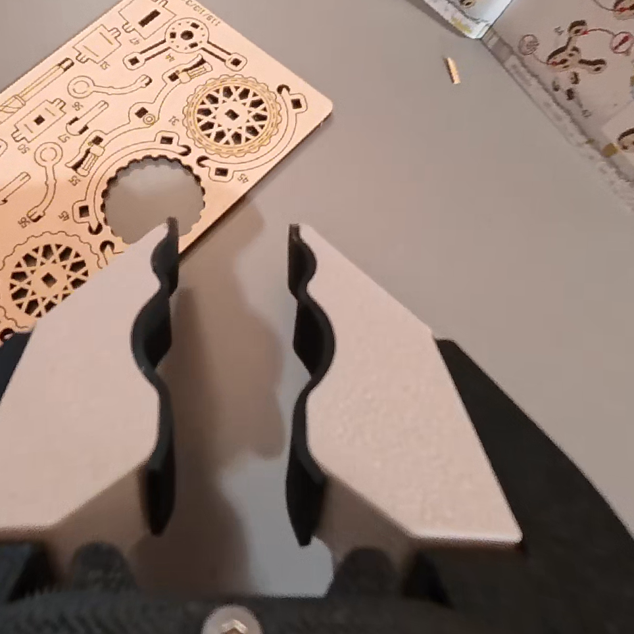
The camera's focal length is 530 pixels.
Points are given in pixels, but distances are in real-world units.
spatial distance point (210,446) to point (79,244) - 74 mm
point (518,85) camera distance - 195 mm
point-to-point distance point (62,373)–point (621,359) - 156 mm
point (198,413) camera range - 150 mm
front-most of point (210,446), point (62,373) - Point (62,373)
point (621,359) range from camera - 171 mm
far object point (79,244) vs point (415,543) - Point (79,244)
